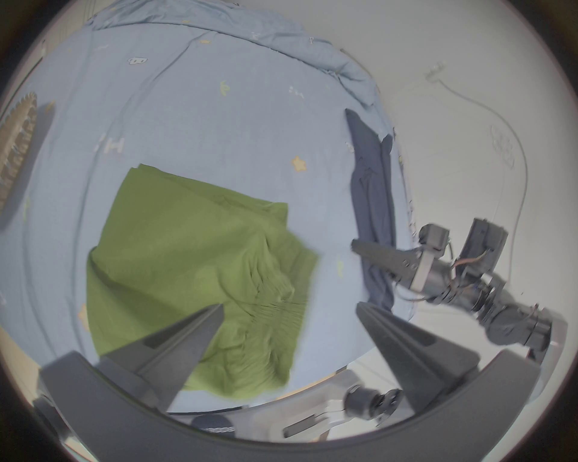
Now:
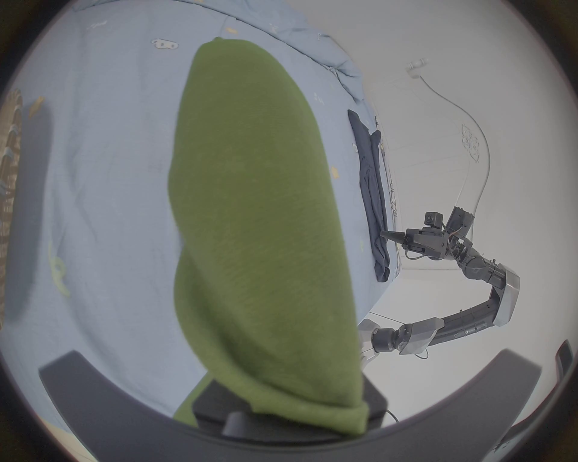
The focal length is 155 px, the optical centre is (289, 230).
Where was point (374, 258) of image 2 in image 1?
[367, 291]
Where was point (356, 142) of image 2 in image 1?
[352, 142]
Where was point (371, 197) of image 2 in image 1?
[371, 208]
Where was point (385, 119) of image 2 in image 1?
[406, 130]
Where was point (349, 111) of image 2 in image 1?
[347, 110]
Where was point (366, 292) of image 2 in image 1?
[344, 337]
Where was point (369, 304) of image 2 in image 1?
[349, 353]
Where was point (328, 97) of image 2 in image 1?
[314, 93]
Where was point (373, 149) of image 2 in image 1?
[382, 156]
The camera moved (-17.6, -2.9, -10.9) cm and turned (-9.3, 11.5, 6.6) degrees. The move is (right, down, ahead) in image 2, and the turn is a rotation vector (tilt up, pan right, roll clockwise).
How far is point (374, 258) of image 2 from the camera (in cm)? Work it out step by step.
Same point in image 1: (367, 291)
Lens distortion: too large to triangulate
Depth by eye: about 53.4 cm
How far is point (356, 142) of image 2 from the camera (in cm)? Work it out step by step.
Same point in image 1: (352, 142)
Lens distortion: too large to triangulate
Depth by eye: about 51.9 cm
